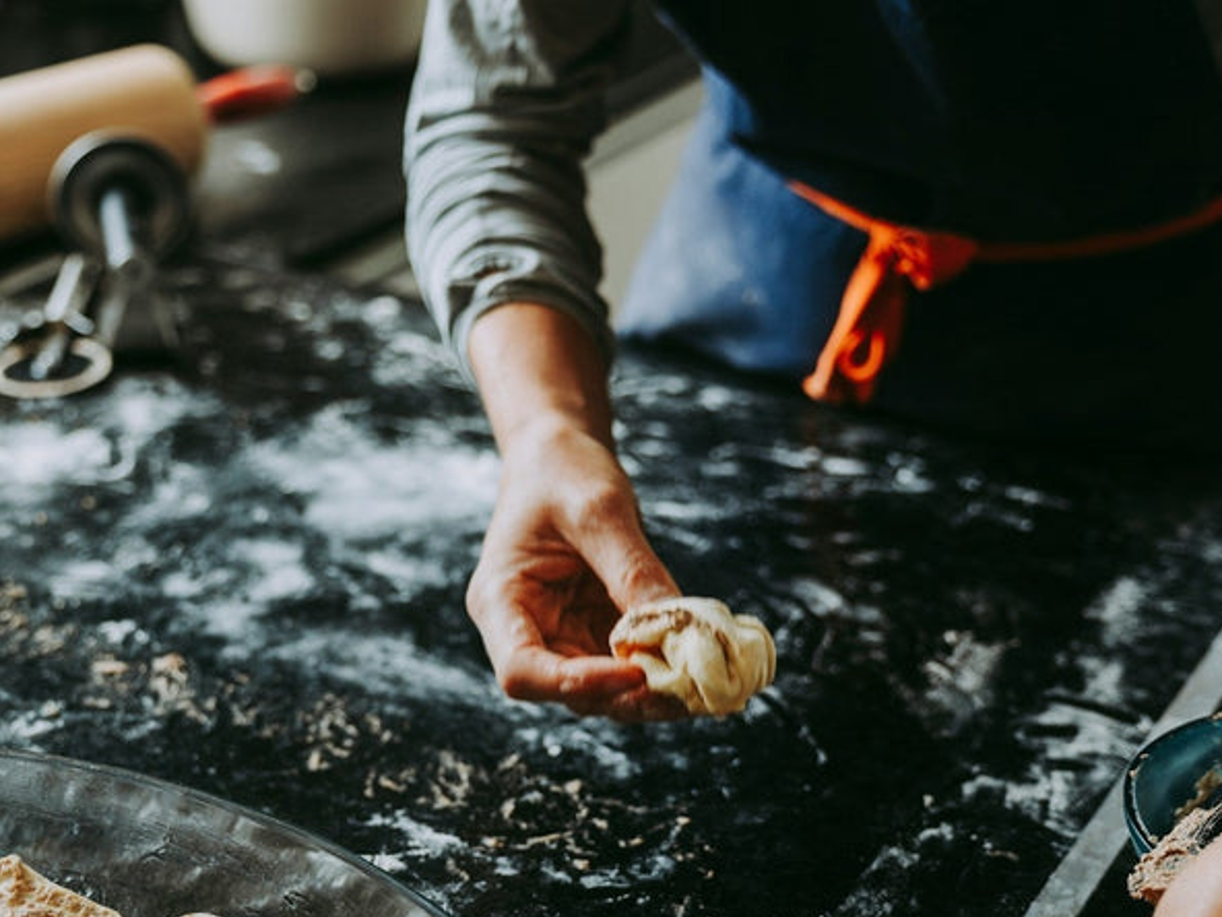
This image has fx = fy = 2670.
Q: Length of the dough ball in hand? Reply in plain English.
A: 6 centimeters.
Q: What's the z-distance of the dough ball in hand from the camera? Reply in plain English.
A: It's about 96 centimeters away.
